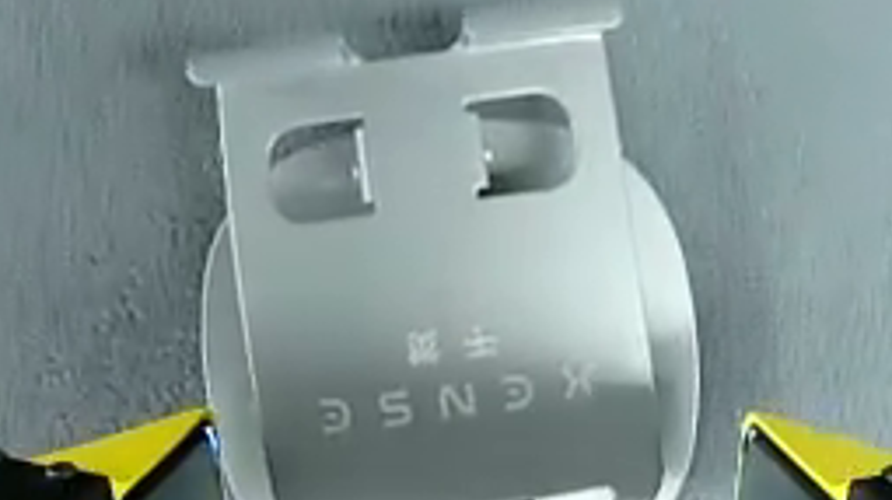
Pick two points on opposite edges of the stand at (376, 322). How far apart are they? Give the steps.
Physical size ≈ 8.4 cm
Opposite edges: (203, 353), (685, 267)
Size in pixels = √((685 − 203)² + (353 − 267)²) = 490 px
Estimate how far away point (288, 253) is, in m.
0.102
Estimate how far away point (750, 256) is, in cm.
12.4
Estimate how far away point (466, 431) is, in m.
0.101
